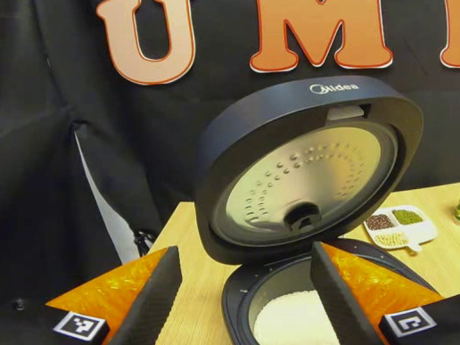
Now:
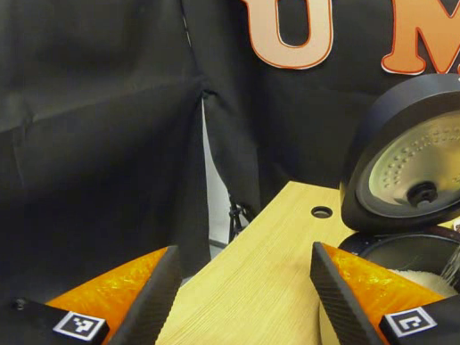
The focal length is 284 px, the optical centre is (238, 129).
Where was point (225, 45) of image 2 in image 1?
[88, 67]
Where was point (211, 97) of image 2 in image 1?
[83, 127]
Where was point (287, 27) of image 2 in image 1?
[147, 39]
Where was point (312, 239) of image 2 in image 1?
[211, 268]
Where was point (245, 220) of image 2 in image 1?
[153, 245]
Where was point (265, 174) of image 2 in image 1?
[158, 195]
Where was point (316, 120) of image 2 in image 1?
[191, 135]
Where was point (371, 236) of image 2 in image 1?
[260, 267]
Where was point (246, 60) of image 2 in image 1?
[111, 81]
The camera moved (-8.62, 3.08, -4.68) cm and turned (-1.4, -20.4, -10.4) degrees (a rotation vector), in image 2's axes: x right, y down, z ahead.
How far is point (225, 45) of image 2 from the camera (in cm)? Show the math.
Same point in image 1: (88, 67)
Lens distortion: too large to triangulate
Estimated depth: about 101.7 cm
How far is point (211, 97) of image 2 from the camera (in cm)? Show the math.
Same point in image 1: (83, 127)
Lens distortion: too large to triangulate
Estimated depth: about 109.8 cm
